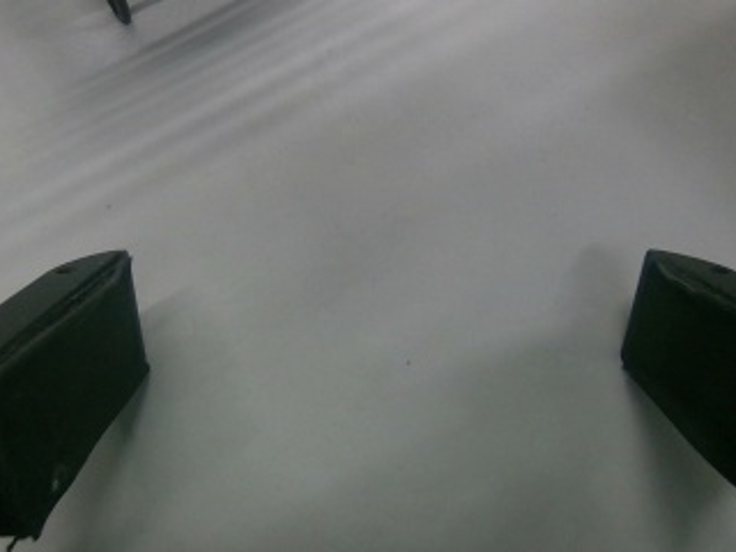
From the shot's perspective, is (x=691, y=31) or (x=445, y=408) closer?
(x=445, y=408)

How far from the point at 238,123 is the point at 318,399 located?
0.07 meters

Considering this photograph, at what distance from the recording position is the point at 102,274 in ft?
0.24

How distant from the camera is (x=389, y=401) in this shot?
0.318ft

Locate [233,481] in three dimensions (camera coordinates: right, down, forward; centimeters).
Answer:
(-2.5, 3.8, 9.0)

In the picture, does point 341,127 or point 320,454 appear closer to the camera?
point 320,454

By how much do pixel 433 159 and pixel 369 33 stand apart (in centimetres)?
4.3

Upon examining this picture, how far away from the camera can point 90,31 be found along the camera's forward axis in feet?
0.43

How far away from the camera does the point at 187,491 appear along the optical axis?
3.53 inches

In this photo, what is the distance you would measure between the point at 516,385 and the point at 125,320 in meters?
0.07

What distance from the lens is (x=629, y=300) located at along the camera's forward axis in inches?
4.20

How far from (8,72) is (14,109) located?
0.041ft

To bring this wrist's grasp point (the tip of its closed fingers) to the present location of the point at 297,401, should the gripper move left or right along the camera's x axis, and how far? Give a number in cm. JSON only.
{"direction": "left", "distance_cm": 2.0}

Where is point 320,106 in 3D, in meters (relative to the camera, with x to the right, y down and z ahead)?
(-0.012, -0.042, 0.123)

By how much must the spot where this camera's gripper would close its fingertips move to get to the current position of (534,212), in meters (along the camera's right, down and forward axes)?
(0.031, -0.016, 0.002)

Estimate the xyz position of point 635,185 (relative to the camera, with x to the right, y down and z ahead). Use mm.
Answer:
(62, -21, 117)

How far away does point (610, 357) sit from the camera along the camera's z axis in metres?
0.10

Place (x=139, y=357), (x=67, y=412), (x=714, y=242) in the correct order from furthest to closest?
(x=714, y=242)
(x=139, y=357)
(x=67, y=412)

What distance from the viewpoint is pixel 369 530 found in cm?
8.8

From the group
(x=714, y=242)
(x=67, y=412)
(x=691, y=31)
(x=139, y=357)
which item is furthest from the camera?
(x=691, y=31)

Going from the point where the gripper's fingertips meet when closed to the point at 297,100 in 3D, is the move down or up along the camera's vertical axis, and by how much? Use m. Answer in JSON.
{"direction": "up", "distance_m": 0.046}

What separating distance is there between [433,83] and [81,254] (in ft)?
0.30

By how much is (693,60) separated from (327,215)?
10.5cm

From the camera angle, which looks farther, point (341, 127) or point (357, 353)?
point (341, 127)

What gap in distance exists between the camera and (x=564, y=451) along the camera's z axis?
0.10 meters

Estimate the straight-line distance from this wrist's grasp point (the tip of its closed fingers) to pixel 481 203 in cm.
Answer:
2.7

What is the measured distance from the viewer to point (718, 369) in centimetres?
6.3
